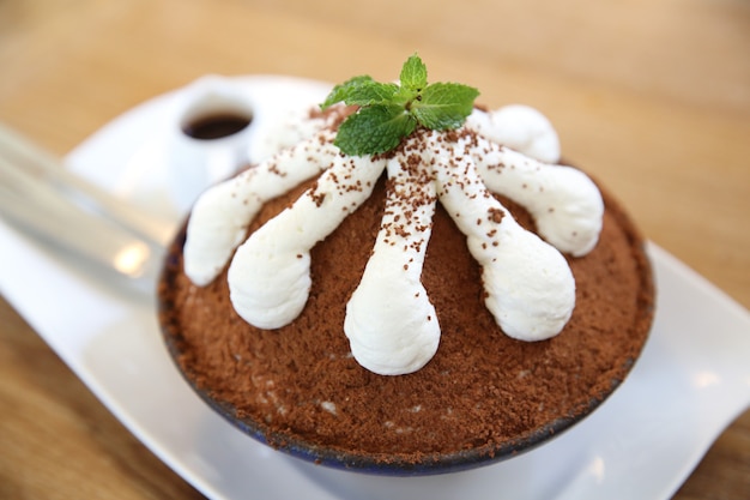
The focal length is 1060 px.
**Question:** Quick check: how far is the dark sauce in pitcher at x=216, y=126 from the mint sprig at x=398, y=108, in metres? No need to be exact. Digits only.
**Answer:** 0.17

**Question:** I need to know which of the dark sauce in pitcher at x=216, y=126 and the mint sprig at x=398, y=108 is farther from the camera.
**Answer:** dark sauce in pitcher

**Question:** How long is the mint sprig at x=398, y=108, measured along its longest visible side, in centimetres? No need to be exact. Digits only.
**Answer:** 5

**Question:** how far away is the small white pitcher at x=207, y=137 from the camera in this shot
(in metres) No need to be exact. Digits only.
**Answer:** 0.45

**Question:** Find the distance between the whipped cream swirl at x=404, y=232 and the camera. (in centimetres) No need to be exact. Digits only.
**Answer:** 30

